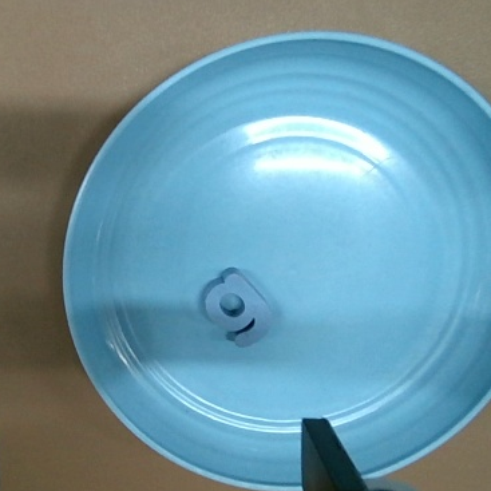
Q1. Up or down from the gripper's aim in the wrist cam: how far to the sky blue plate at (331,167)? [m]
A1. Up 0.082 m

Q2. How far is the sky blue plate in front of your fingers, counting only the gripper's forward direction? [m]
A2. Roughly 0.067 m

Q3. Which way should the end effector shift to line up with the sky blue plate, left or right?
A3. Right

